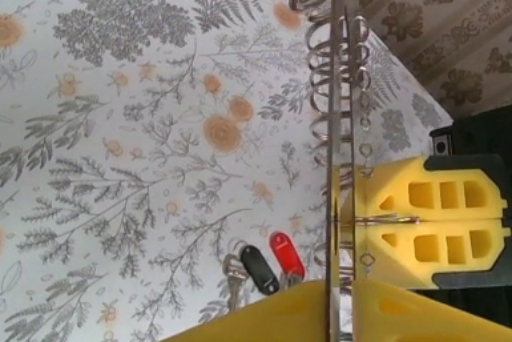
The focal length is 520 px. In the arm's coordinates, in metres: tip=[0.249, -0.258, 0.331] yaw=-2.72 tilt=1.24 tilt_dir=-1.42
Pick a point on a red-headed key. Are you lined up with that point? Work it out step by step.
Red-headed key: at (286, 253)
Spot straight below the gripper: below the picture
Gap right in the picture ≈ 0.176 m
Gap up in the picture ≈ 0.173 m
Picture right, in the arm's axes = (cos(yaw), sin(yaw)) = (cos(-2.72), sin(-2.72)) = (-0.912, -0.409)
Picture up, in the arm's axes = (-sin(yaw), cos(yaw)) = (0.409, -0.912)
Move = gap right · picture right + gap up · picture up = 0.176 · (-0.912, -0.409) + 0.173 · (0.409, -0.912) = (-0.090, -0.230) m
New position = tip + move = (0.249, -0.258) + (-0.090, -0.230) = (0.159, -0.488) m
Distance to move = √((-0.090)² + (-0.230)²) = 0.247 m
Lined up (within 0.02 m)? 0.247 ≥ 0.02, so no
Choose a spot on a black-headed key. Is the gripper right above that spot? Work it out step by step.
Black-headed key: at (258, 266)
Spot straight below the gripper: below the picture
Gap right in the picture ≈ 0.148 m
Gap up in the picture ≈ 0.153 m
Picture right, in the arm's axes = (cos(yaw), sin(yaw)) = (cos(-2.72), sin(-2.72)) = (-0.912, -0.409)
Picture up, in the arm's axes = (-sin(yaw), cos(yaw)) = (0.409, -0.912)
Move = gap right · picture right + gap up · picture up = 0.148 · (-0.912, -0.409) + 0.153 · (0.409, -0.912) = (-0.072, -0.200) m
New position = tip + move = (0.249, -0.258) + (-0.072, -0.200) = (0.177, -0.458) m
Distance to move = √((-0.072)² + (-0.200)²) = 0.213 m
Lined up (within 0.02 m)? 0.213 ≥ 0.02, so no
